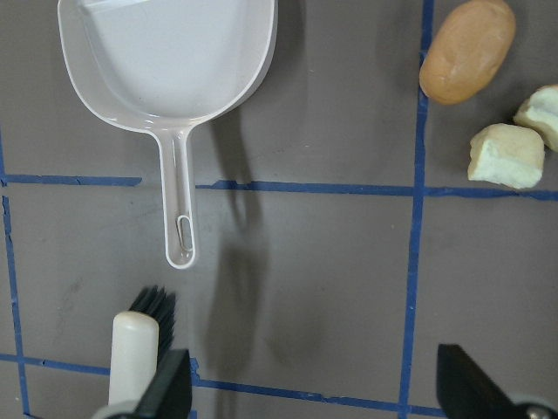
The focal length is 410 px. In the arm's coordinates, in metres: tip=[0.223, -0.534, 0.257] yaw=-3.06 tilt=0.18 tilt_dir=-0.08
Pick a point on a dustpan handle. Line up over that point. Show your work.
Dustpan handle: at (177, 176)
Where the gripper would land: (339, 242)
Gap right in the picture ≈ -0.144 m
Gap up in the picture ≈ 0.073 m
Picture right, in the arm's axes = (cos(yaw), sin(yaw)) = (cos(-3.06), sin(-3.06)) = (-0.997, -0.082)
Picture up, in the arm's axes = (-sin(yaw), cos(yaw)) = (0.082, -0.997)
Move = gap right × picture right + gap up × picture up = -0.144 × (-0.997, -0.082) + 0.073 × (0.082, -0.997) = (0.150, -0.061) m
Goal = tip + move = (0.223, -0.534) + (0.150, -0.061) = (0.373, -0.595) m
Length of the move = √(0.150² + (-0.061)²) = 0.162 m
Lined up already (within 0.02 m)? 0.162 ≥ 0.02, so no
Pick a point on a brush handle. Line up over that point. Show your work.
Brush handle: at (134, 329)
Where the gripper would land: (339, 242)
Gap right in the picture ≈ -0.167 m
Gap up in the picture ≈ -0.055 m
Picture right, in the arm's axes = (cos(yaw), sin(yaw)) = (cos(-3.06), sin(-3.06)) = (-0.997, -0.082)
Picture up, in the arm's axes = (-sin(yaw), cos(yaw)) = (0.082, -0.997)
Move = gap right × picture right + gap up × picture up = -0.167 × (-0.997, -0.082) + (-0.055) × (0.082, -0.997) = (0.162, 0.069) m
Goal = tip + move = (0.223, -0.534) + (0.162, 0.069) = (0.385, -0.465) m
Length of the move = √(0.162² + 0.069²) = 0.176 m
Lined up already (within 0.02 m)? 0.176 ≥ 0.02, so no
